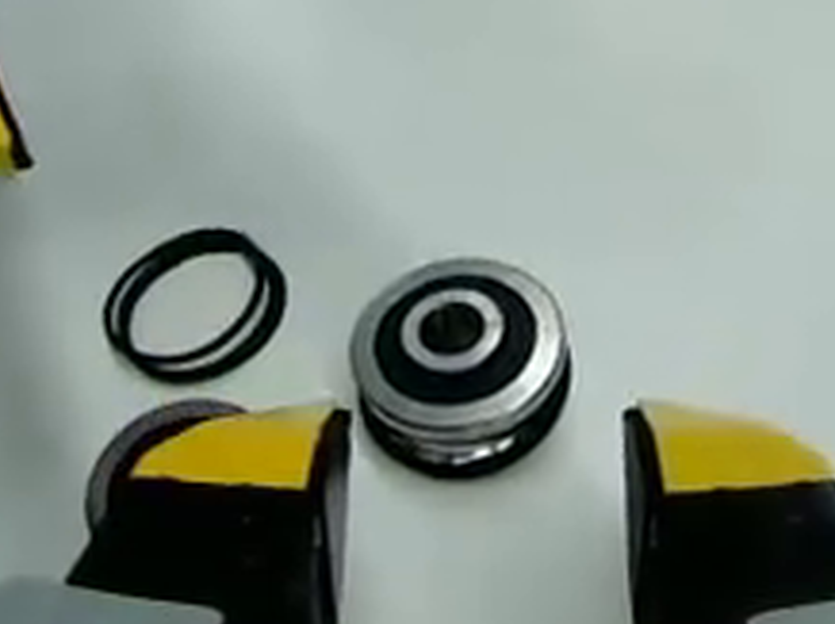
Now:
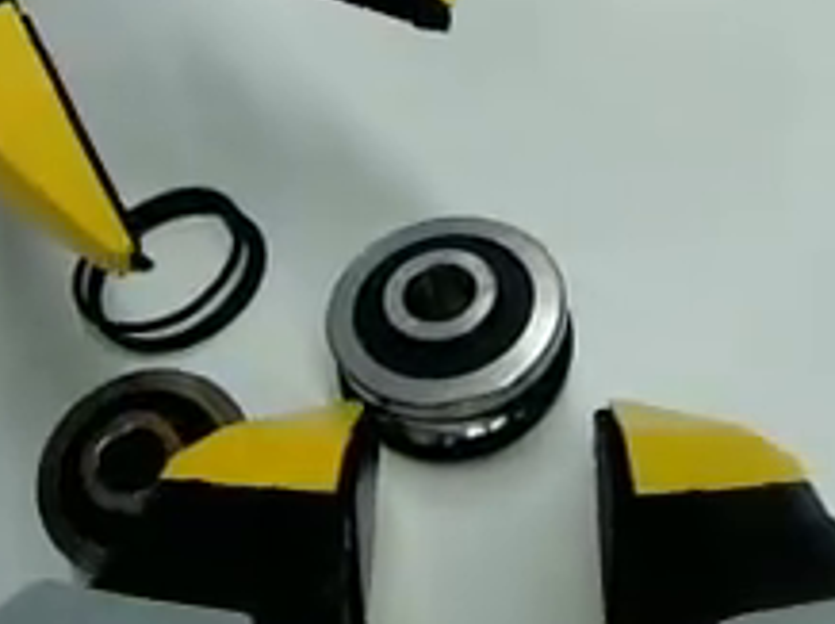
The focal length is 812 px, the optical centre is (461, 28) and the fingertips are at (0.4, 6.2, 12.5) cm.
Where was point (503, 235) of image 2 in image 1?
[508, 276]
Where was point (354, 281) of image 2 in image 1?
[373, 317]
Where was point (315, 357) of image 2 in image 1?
[336, 384]
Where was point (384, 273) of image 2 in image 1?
[401, 310]
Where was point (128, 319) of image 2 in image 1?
[157, 352]
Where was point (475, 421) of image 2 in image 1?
[482, 443]
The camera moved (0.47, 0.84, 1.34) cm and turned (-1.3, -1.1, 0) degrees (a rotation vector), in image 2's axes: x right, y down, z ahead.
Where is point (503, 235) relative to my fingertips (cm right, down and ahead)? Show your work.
Same point in image 1: (508, 276)
Lens distortion: too large to triangulate
Depth by eye ≈ 14.2 cm
Right of the camera = (x - centre x) * depth / focal length = (503 - 461) * 14.2 / 812 = 0.7 cm
Down from the camera = (y - centre y) * depth / focal length = (235 - 28) * 14.2 / 812 = 3.6 cm
Offset = (right, down, depth) - fingertips = (0.7, 3.6, 14.2) - (0.4, 6.2, 12.5) = (0.3, -2.6, 1.7) cm
Between the fingers? no
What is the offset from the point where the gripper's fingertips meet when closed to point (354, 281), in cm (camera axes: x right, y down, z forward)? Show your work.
Same point in image 1: (373, 317)
Lens distortion: small
Without the rotation = (373, 317) rotated by (1.3, 1.1, 0) degrees = (389, 296)
Shift in x = 389 - 354 = 35 px
Pixels from centre = 389 - 461 = -72 px
Depth = (focal length * move right - pixels from centre * move ahead) / shift = (812 * 0.47 - (-72) * 1.34) / 35 = (381.64 - (-96.48)) / 35 = 478.12 / 35 = 13.7 cm
Right of the camera ≈ -1.9 cm
Down from the camera ≈ 4.5 cm
Offset = (right, down, depth) - fingertips = (-1.9, 4.5, 13.7) - (0.4, 6.2, 12.5) = (-2.3, -1.7, 1.2) cm
Between the fingers? maybe
